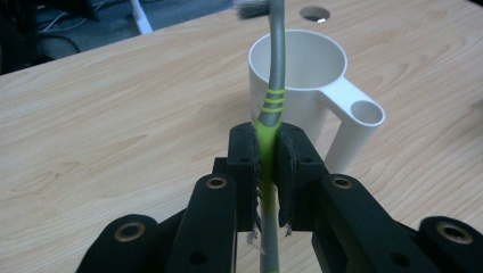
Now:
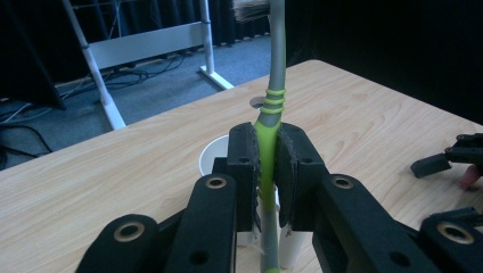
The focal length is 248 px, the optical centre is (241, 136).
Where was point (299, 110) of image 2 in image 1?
[357, 26]
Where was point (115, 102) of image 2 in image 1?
[147, 18]
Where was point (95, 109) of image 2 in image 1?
[127, 24]
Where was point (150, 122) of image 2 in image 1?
[188, 26]
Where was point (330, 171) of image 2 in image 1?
[388, 94]
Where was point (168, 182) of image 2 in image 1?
[206, 88]
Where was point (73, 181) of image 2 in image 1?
[111, 79]
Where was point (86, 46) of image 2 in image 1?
out of view
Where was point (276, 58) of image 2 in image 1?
moved
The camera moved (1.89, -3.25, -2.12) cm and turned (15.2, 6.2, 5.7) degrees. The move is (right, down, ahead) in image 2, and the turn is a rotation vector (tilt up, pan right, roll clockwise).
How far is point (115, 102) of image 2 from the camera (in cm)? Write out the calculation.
In image 1: (147, 18)
Lens distortion: small
With the camera's turn undone = (147, 18) rotated by (-15.2, -6.2, -5.7) degrees = (116, 98)
Shift in y = 98 − 102 = -4 px, too small to triangulate
Depth ≈ 164.3 cm
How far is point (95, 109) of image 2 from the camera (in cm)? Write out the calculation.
In image 1: (127, 24)
Lens distortion: small
With the camera's turn undone = (127, 24) rotated by (-15.2, -6.2, -5.7) degrees = (95, 105)
Shift in y = 105 − 109 = -4 px, too small to triangulate
Depth ≈ 162.5 cm
